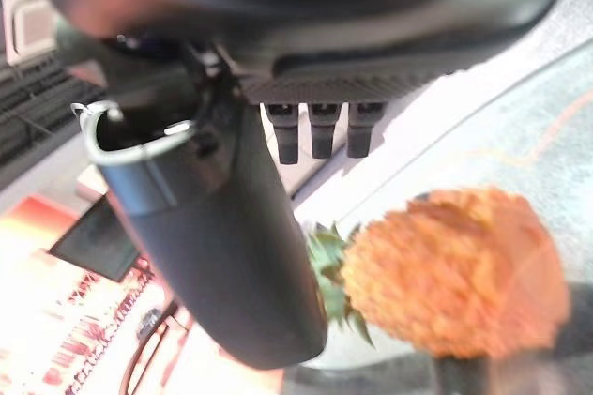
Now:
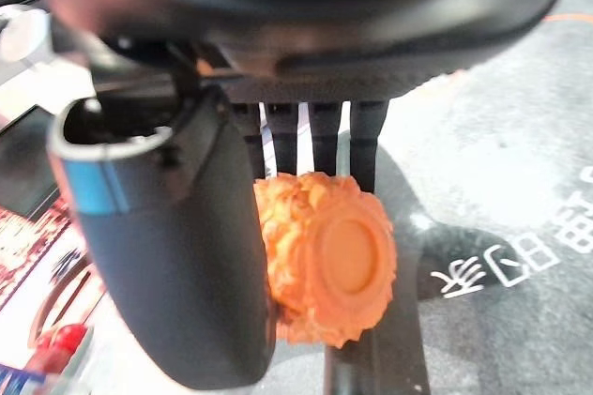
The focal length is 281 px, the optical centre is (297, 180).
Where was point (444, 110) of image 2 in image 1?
[540, 179]
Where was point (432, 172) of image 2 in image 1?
hidden
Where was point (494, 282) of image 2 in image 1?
out of view
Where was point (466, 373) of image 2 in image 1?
out of view
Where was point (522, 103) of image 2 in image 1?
out of view
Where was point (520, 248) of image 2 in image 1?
out of view
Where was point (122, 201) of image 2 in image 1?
moved
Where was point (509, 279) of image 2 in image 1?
out of view
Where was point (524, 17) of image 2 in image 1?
on the gripper
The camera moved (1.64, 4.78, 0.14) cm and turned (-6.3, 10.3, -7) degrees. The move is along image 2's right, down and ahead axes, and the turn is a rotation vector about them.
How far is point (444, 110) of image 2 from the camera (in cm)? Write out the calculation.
Same point in image 1: (540, 179)
Lens distortion: small
Corrected for the turn = (540, 179) rotated by (6.3, -10.3, 7) degrees = (463, 173)
Shift in y = 173 − 110 = 63 px
Pixels from centre = 173 − 180 = -7 px
Depth = (focal length × move down − pixels from centre × move ahead) / shift = (281 × 4.78 − (-7) × 0.14) / 63 = (1343.18 − (-0.98)) / 63 = 1344.16 / 63 = 21.3 cm
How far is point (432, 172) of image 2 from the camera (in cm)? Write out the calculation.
Same point in image 1: hidden, so can't triangulate
Depth ≈ 18.7 cm
